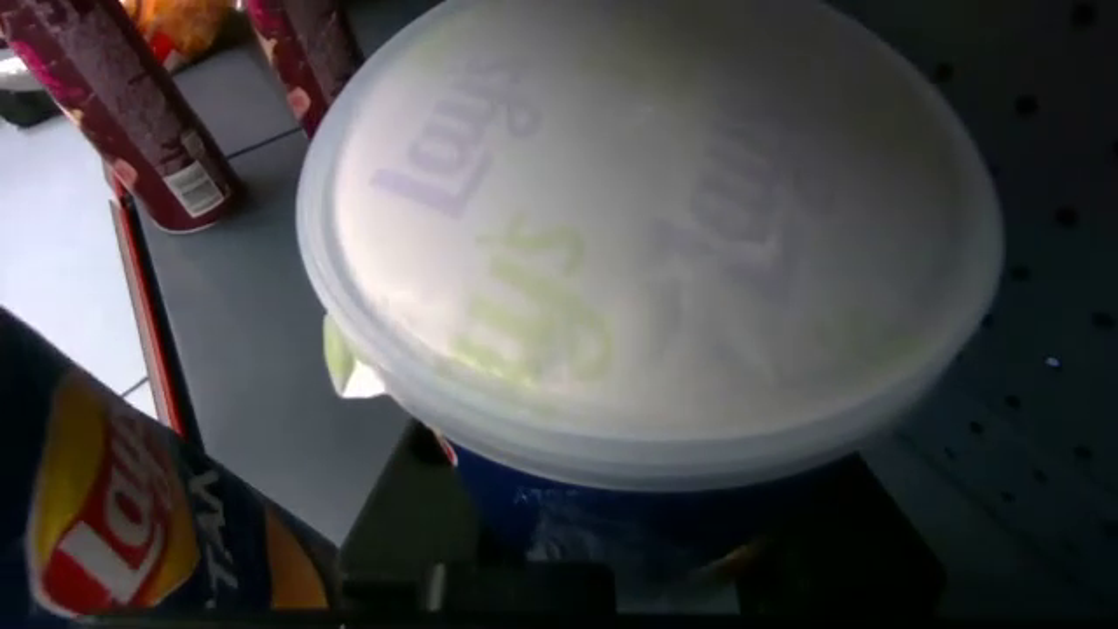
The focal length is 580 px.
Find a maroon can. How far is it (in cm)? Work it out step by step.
Location: (75, 41)
Opposite edges: (82, 132), (161, 68)
Span in the image = sqrt((161 - 82)^2 + (132 - 68)^2) = 102 px
True span: about 6.1 cm
Depth = focal length * true span / span in the image = 580 * 6.1 / 102 = 34.7 cm
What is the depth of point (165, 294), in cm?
37.9
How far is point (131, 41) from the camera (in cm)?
33.3
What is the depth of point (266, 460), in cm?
29.8
